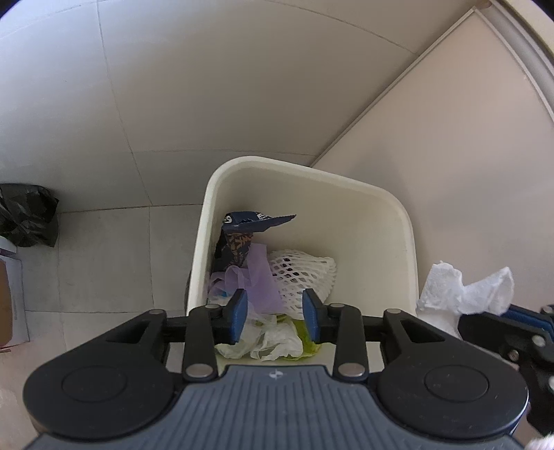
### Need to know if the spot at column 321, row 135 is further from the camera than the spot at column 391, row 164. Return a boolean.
true

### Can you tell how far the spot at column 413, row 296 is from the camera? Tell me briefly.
23.4 centimetres, roughly.

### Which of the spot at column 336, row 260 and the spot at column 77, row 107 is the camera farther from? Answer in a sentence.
The spot at column 336, row 260 sits farther back.

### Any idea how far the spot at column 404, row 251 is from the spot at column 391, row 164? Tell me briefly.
Just about 11.5 centimetres.

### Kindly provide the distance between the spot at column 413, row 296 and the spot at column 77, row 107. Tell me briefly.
Roughly 45.4 centimetres in a straight line.

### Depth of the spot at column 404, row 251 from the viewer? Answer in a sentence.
It's roughly 25.3 centimetres from the lens.

